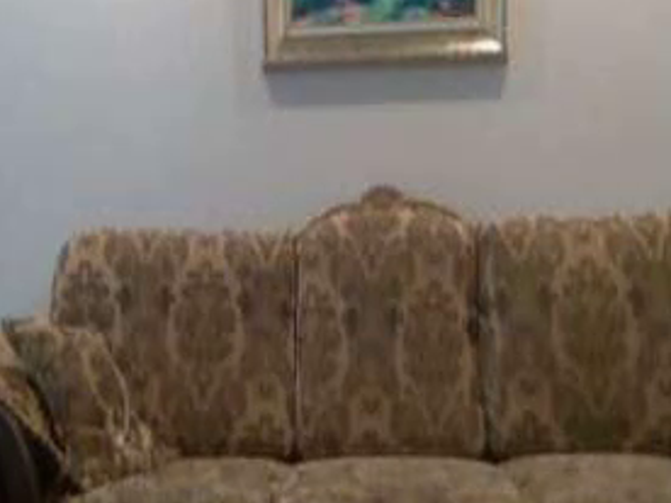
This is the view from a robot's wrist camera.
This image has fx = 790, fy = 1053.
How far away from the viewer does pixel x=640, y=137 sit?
257.2 centimeters
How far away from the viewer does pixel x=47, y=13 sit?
264.0 centimeters
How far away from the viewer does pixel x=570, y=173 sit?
257.4 centimeters
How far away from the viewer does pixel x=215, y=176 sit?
260.5 centimeters
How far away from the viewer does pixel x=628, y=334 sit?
220.3 centimeters
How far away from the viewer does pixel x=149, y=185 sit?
260.8 centimeters
